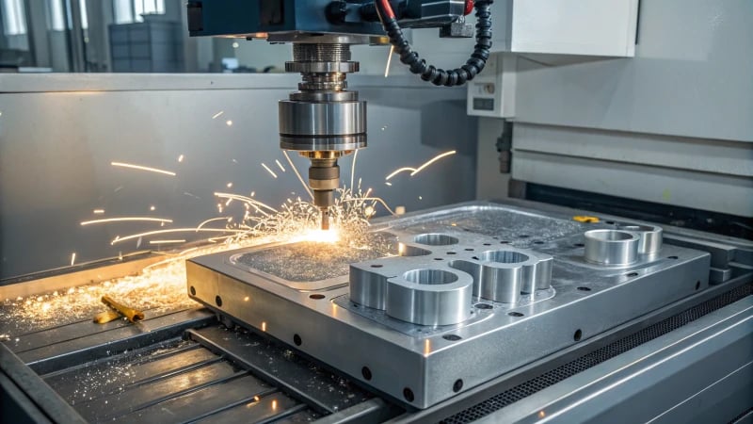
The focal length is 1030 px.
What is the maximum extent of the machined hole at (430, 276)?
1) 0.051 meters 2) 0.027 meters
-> 1
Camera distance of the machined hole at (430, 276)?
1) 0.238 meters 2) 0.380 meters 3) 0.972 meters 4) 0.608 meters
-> 3
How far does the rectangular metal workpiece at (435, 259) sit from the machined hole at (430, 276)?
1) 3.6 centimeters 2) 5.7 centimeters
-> 2
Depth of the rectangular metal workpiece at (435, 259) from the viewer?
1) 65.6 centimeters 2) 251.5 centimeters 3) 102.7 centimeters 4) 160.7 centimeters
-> 3
